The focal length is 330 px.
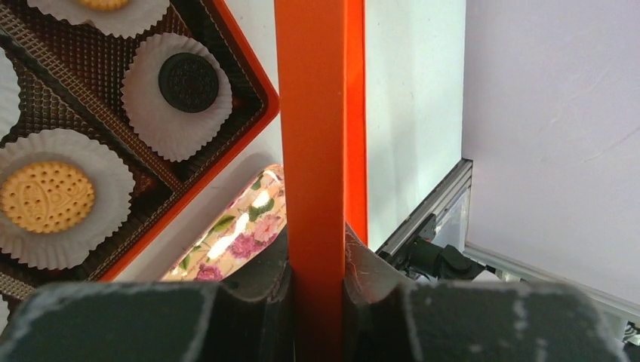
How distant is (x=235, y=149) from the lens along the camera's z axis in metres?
0.263

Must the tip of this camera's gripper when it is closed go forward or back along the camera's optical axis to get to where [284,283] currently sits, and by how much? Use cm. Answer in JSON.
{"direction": "back", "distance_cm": 7.2}

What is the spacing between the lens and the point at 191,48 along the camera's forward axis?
25.1 cm

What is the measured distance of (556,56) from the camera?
592 mm

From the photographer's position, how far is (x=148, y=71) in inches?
9.17

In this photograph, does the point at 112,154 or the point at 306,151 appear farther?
the point at 112,154

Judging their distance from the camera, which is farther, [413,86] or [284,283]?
[413,86]

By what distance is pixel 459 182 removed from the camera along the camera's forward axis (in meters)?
0.788

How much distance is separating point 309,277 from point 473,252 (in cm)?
99.8

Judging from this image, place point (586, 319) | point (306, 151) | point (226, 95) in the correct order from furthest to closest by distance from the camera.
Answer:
1. point (226, 95)
2. point (306, 151)
3. point (586, 319)

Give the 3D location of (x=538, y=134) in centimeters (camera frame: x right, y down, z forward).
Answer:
(45.9, -10.1, 68.2)

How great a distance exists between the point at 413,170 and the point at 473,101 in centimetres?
26.6

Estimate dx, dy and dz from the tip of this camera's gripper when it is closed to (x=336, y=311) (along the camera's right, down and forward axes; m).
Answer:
(0.005, 0.016, -0.064)

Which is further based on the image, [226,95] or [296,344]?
[226,95]

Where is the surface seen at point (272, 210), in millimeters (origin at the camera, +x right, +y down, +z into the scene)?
(-57, 32, 372)

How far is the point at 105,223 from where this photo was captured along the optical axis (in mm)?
235

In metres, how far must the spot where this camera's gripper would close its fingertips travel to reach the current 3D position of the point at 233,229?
0.212

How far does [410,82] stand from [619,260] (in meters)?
0.632

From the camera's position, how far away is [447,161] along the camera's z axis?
726 mm

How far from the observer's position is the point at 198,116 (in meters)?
0.275

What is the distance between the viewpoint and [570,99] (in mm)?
612

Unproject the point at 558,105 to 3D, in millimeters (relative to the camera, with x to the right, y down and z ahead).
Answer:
(464, -151, 630)

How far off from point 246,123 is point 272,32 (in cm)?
10.7

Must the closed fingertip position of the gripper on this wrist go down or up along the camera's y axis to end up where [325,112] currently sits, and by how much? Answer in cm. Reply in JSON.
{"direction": "up", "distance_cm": 3.3}

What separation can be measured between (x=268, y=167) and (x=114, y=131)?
155 mm

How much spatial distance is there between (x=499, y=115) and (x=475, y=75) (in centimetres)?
10.4

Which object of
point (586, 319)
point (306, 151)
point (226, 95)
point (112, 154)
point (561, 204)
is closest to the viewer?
point (586, 319)
